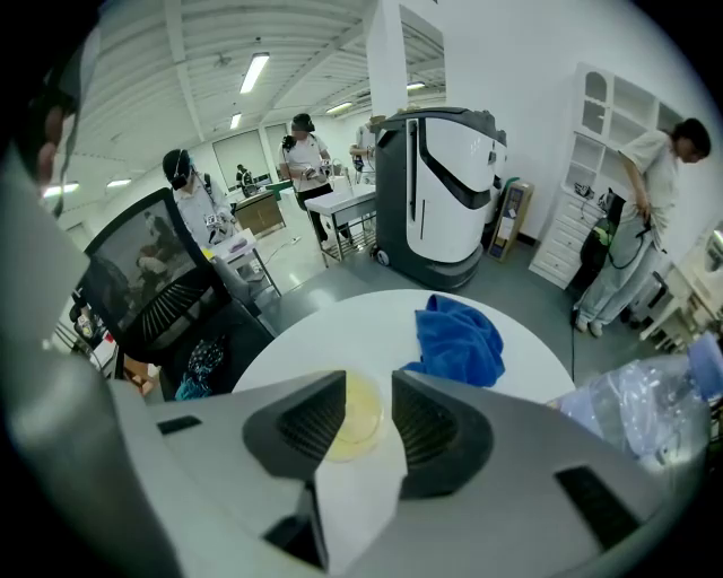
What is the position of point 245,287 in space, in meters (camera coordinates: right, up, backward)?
(-0.304, -0.002, -0.364)

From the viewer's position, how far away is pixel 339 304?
290mm

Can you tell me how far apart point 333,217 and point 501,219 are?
1329 millimetres

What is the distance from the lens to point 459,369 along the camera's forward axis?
0.149m

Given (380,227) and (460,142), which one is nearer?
(460,142)

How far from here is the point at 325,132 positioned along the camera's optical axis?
408.7 centimetres

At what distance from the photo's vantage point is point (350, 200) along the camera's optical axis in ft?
4.099

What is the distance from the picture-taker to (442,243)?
35.55 inches

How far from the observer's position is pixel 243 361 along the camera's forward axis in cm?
42.1

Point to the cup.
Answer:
(358,422)

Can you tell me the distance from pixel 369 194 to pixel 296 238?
5.111 ft

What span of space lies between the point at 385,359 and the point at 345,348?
59 millimetres

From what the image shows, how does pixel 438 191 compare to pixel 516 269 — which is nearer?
pixel 438 191

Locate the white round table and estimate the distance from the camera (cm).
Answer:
[328, 333], 24.9 cm

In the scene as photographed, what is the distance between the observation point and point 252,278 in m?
1.207

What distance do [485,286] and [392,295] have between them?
3.779 feet

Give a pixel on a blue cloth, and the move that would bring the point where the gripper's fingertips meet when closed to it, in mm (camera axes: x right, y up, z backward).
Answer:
(459, 340), offset (108, -8, -66)

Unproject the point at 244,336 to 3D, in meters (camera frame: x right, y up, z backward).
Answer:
(-0.418, -0.170, -0.482)

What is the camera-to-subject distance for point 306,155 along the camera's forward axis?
1371 millimetres

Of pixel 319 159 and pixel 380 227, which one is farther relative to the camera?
pixel 319 159
